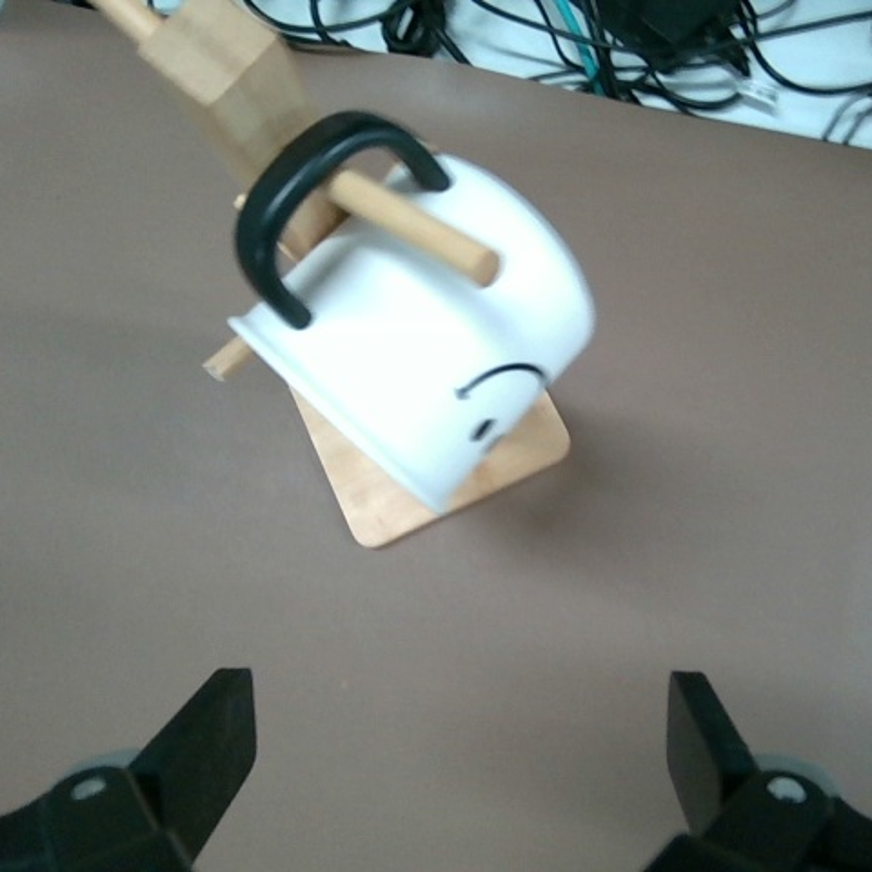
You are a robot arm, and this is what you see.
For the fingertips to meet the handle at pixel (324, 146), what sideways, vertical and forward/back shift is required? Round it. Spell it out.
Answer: Four centimetres left, fourteen centimetres up, two centimetres forward.
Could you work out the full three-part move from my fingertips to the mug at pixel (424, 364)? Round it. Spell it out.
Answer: One centimetre left, eight centimetres up, four centimetres forward.
